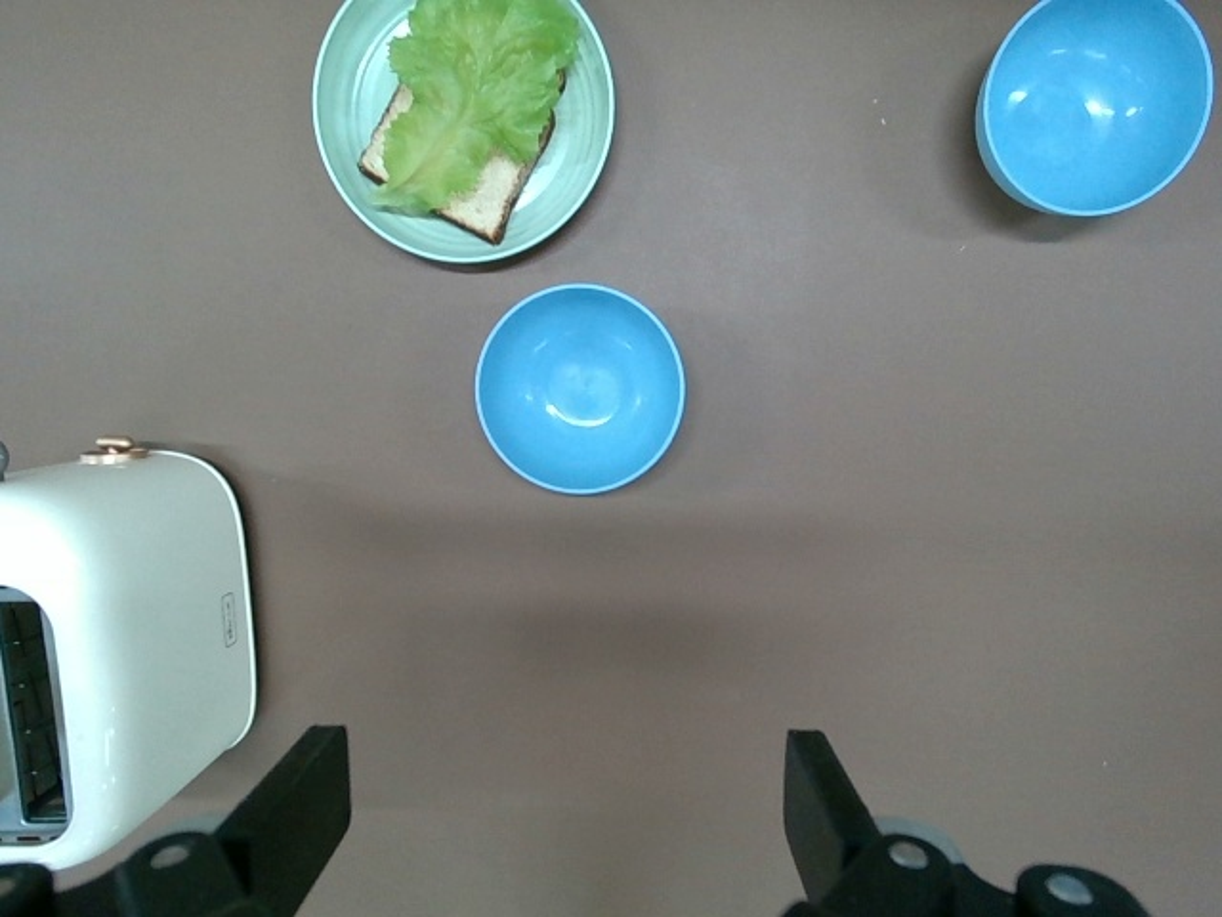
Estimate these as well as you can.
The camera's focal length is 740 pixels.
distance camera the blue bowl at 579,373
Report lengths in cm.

roughly 52 cm

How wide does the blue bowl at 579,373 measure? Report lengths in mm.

roughly 136 mm

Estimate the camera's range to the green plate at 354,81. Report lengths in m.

roughly 0.49 m

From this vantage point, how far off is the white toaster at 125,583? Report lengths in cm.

roughly 42 cm

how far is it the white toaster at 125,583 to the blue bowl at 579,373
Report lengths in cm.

roughly 30 cm

